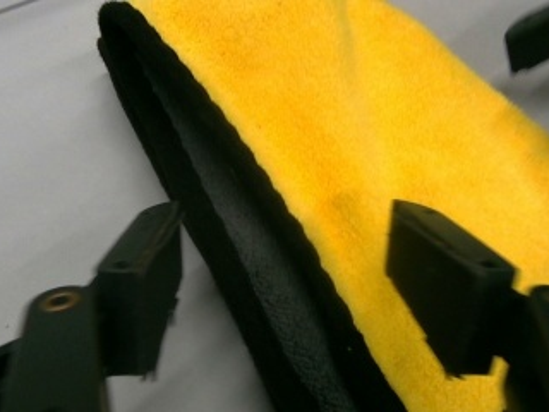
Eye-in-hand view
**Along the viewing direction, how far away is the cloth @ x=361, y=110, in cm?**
approximately 16 cm

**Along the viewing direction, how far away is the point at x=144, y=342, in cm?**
approximately 6 cm

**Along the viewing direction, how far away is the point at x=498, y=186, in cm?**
approximately 16 cm

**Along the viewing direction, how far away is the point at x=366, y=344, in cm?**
approximately 10 cm

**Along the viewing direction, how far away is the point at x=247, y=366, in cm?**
approximately 12 cm

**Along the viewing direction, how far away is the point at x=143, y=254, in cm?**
approximately 7 cm

